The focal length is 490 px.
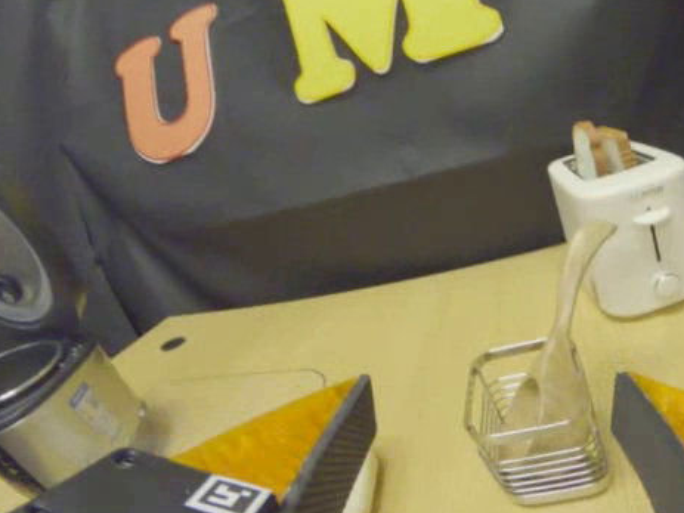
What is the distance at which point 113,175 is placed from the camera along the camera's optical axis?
1.041 metres

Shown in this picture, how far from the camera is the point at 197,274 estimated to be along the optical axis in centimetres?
104.2

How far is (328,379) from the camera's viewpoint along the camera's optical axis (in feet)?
1.889

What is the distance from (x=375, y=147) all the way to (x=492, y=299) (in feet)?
1.030

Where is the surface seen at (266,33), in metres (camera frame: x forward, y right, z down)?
(0.754, -0.152, -0.421)

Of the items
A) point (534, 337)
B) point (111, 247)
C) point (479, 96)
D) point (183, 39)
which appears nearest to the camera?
point (534, 337)

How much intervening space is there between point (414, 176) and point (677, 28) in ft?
1.470

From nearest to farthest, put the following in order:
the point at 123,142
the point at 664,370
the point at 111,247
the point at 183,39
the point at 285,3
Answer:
the point at 664,370
the point at 285,3
the point at 183,39
the point at 123,142
the point at 111,247

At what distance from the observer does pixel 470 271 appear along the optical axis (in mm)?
722

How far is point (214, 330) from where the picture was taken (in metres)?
0.917

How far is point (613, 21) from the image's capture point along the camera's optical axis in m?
0.483

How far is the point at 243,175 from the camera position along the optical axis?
868mm

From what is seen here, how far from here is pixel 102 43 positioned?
0.972 m

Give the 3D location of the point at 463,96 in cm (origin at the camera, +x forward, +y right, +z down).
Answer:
(62.8, 16.2, -25.3)

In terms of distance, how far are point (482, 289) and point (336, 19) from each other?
512 mm

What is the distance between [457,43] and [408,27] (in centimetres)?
8.1

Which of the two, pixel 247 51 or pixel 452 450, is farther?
pixel 247 51

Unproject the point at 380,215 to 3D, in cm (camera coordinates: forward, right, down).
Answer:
(76.7, 6.0, -7.5)

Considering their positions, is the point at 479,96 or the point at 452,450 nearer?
the point at 452,450

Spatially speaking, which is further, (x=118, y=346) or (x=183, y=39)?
(x=118, y=346)

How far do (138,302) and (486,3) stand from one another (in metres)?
1.109

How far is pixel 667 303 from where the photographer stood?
1.260ft

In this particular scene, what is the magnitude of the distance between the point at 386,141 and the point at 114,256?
84.0 cm
